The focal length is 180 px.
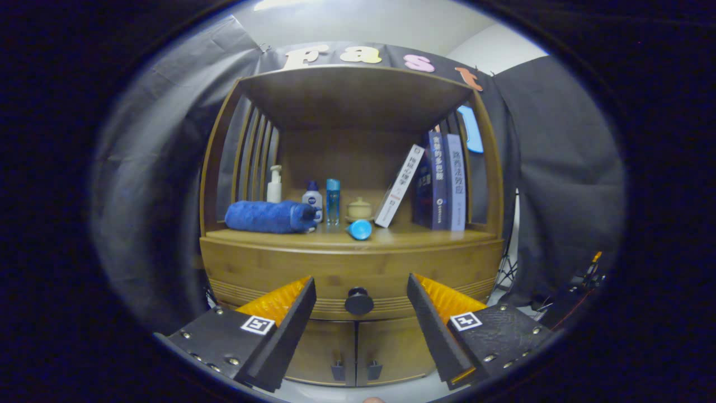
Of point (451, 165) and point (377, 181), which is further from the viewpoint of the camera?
point (377, 181)

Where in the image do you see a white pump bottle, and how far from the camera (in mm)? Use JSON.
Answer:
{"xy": [274, 186], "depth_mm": 486}

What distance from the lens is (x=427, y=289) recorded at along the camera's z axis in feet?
0.387

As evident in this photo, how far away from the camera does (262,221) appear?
0.295 meters

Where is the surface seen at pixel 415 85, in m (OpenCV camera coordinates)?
(0.123, -0.328, 0.320)

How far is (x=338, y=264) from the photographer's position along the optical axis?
0.241 m

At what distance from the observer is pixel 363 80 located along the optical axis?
31.2cm

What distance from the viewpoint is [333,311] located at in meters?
0.237

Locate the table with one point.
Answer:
(424, 235)

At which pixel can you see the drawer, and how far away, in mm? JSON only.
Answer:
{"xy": [335, 269], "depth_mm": 240}

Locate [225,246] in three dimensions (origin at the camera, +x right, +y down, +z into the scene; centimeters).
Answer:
(-21.5, 6.8, 22.4)

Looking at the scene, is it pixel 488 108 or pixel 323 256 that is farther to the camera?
pixel 488 108

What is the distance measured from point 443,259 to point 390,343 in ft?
0.684

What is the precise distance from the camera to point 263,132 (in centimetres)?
43.7

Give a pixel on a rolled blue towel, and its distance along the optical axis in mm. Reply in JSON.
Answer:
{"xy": [269, 217], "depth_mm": 297}

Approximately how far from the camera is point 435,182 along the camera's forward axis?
1.316ft

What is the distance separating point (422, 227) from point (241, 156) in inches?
19.27

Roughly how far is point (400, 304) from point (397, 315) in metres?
0.028

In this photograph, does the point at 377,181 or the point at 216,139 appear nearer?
the point at 216,139

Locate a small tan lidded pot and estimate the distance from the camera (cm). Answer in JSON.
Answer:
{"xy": [359, 209], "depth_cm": 50.2}

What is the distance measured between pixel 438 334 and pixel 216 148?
414 mm

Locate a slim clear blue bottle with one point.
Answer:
(333, 200)

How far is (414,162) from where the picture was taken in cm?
44.5
